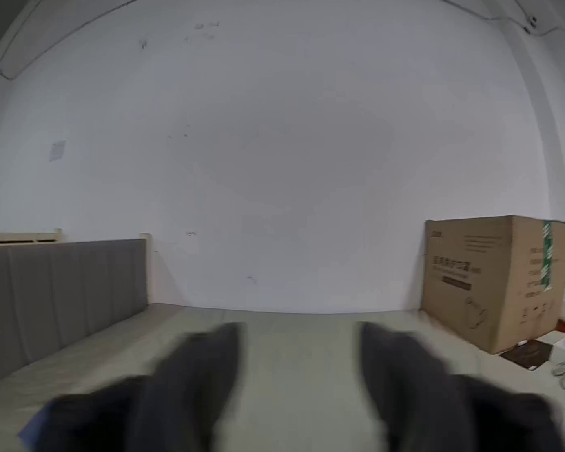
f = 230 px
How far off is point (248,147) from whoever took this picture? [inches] 46.2 in.
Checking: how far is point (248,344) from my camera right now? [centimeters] 76.3 cm.
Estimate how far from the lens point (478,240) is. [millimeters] 690 mm.
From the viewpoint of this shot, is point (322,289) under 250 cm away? Yep.
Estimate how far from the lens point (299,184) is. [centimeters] 115.6 cm.
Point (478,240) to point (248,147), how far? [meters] 1.164 m.
